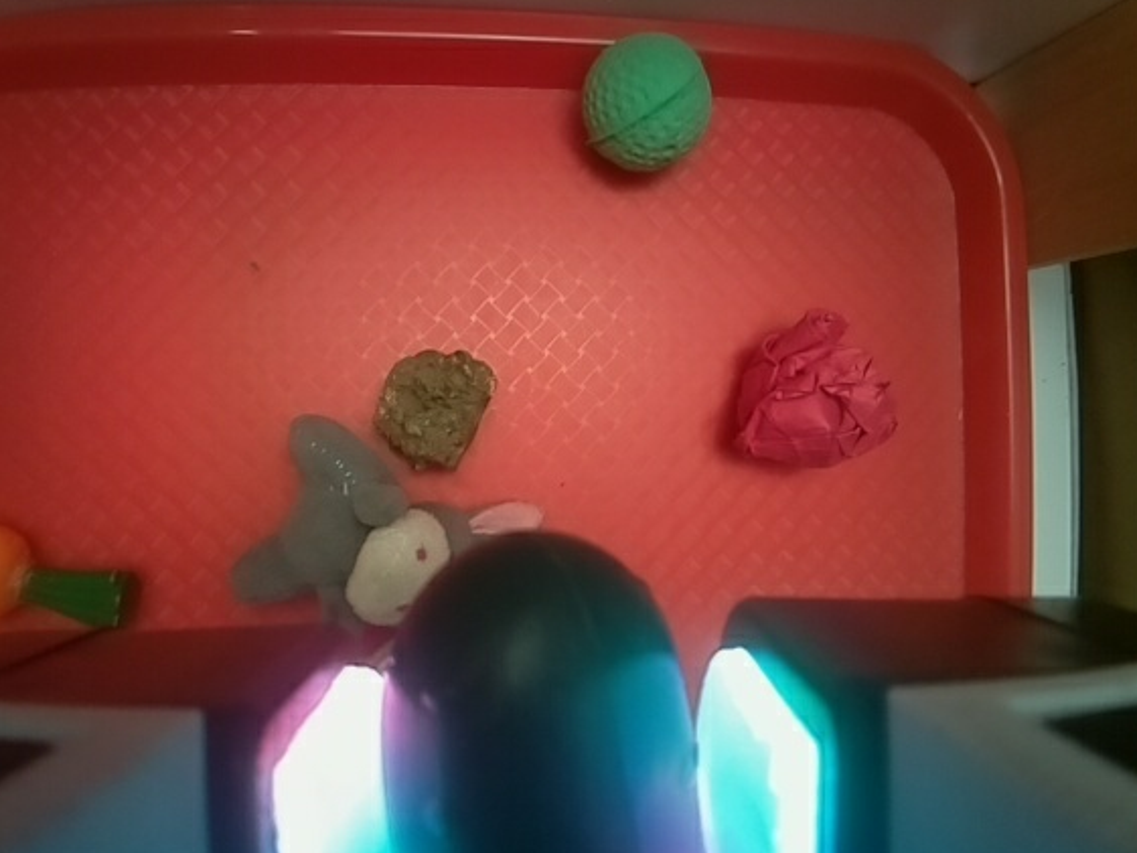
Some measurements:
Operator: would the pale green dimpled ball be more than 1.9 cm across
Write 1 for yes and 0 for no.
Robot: 1
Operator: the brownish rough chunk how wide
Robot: The true width of the brownish rough chunk is 2.9 cm.
